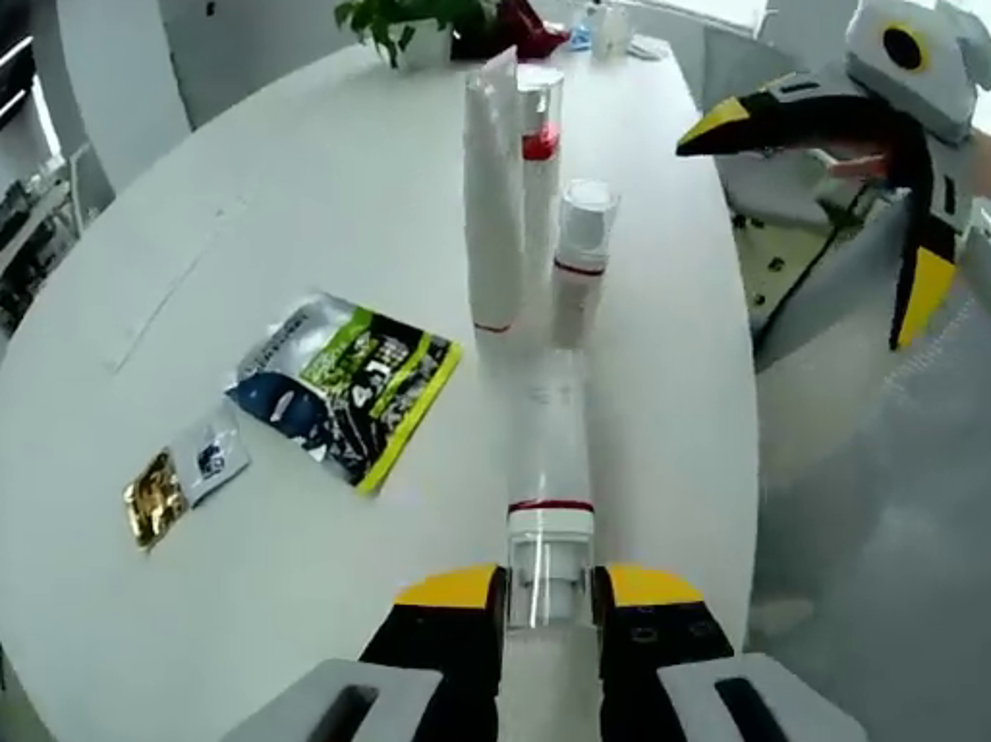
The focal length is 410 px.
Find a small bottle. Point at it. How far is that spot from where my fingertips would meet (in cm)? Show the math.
Where the fingertips would meet: at (518, 538), depth ≈ 12.4 cm
Small bottle: at (588, 205), depth ≈ 18.3 cm
Forward = object depth − fingertip depth = 18.3 − 12.4 = 5.9 cm
Right of the fingertips ≈ 3.2 cm
Down from the fingertips ≈ -13.4 cm
Total distance = √(forward² + right² + down²) = √(5.9² + 3.2² + (-13.4)²) = 15.0 cm
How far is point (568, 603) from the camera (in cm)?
10.6
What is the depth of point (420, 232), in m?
0.35
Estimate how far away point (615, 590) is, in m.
0.09
